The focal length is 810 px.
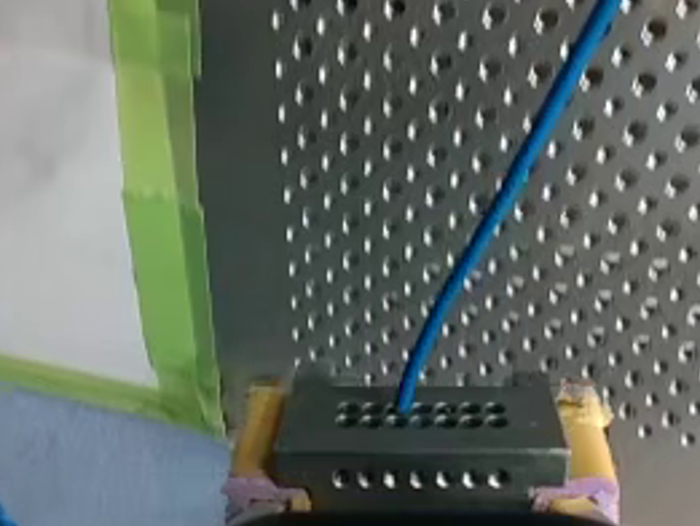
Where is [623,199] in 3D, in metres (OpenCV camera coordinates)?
(0.113, -0.026, 0.327)

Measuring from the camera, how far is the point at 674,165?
313 millimetres

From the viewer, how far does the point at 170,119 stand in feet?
1.253

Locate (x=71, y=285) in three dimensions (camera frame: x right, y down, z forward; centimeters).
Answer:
(-15.2, 1.3, 45.6)

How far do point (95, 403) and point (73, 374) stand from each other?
0.023m

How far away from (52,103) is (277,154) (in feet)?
0.369

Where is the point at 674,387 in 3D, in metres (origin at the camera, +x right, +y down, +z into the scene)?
(0.151, 0.058, 0.364)

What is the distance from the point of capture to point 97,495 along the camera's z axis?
0.540m

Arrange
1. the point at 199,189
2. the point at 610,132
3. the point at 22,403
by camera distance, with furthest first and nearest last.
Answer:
the point at 22,403 > the point at 199,189 > the point at 610,132

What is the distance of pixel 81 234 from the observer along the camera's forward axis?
1.425 ft

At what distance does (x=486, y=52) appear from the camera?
318mm

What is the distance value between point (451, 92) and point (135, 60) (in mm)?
144

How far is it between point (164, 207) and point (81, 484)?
0.234m

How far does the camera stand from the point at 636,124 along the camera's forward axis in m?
0.313

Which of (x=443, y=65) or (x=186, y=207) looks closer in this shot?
(x=443, y=65)

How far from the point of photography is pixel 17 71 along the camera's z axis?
0.394m

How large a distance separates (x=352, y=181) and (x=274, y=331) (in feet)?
0.324

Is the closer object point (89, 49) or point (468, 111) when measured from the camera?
point (468, 111)

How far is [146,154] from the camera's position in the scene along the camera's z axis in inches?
15.57

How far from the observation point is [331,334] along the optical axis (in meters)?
0.411

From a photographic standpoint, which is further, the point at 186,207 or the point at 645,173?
the point at 186,207

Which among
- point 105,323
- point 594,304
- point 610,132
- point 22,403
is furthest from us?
point 22,403

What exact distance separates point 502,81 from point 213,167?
0.471 feet
